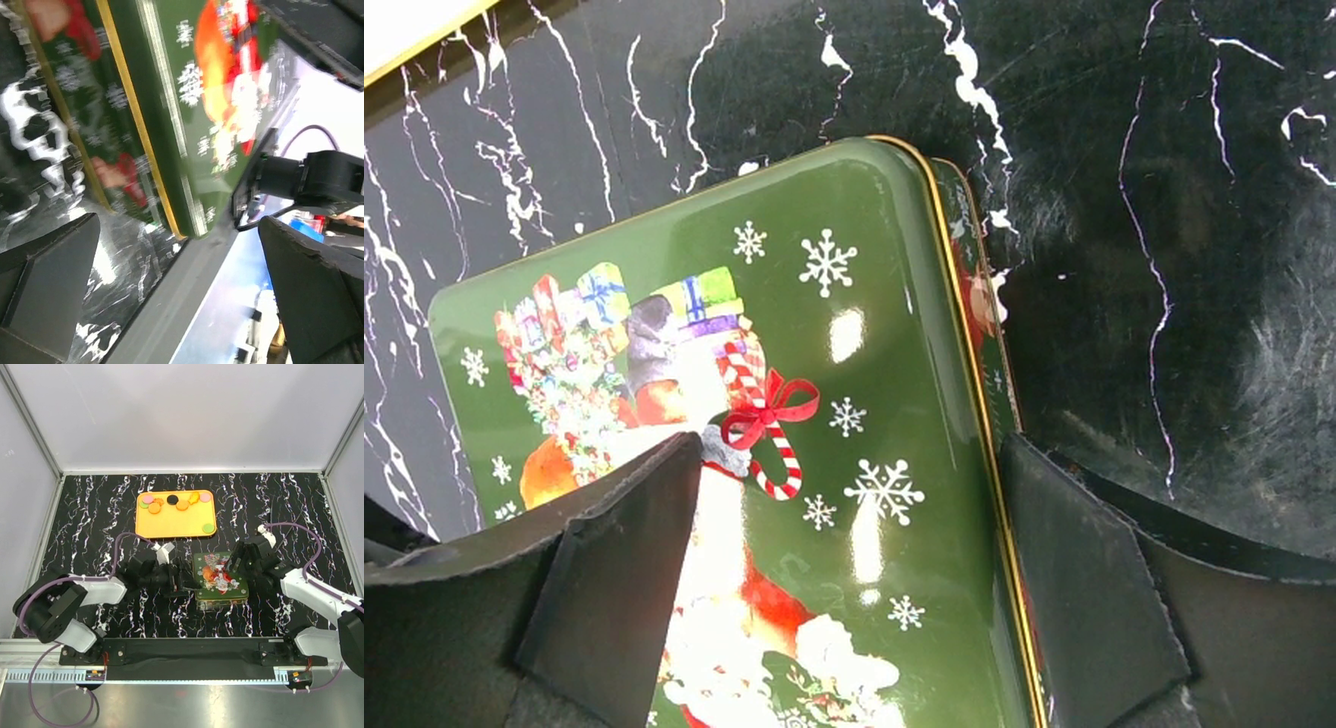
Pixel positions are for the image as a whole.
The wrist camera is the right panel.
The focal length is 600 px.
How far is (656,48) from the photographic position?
0.662 ft

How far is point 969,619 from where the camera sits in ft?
0.426

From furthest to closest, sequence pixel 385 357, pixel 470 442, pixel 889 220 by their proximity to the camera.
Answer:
1. pixel 385 357
2. pixel 470 442
3. pixel 889 220

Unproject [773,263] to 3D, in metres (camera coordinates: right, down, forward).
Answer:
(-0.018, -0.024, 0.131)

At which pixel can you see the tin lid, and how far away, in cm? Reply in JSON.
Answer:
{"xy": [820, 350], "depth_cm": 13.1}

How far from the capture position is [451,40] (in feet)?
0.781

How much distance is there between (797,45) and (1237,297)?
0.145 m

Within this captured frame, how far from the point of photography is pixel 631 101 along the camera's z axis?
211mm

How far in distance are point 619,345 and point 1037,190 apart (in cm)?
12.0

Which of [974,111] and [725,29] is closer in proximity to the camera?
[974,111]

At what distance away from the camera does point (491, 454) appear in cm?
18.6

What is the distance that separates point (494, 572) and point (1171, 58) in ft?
0.571

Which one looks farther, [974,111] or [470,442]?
[470,442]

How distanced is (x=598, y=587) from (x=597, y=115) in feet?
0.621

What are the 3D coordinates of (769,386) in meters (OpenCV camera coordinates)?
(-0.020, 0.004, 0.138)

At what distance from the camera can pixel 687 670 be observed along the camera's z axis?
0.170m

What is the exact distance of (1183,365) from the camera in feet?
0.527

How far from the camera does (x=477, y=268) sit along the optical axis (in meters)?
0.265
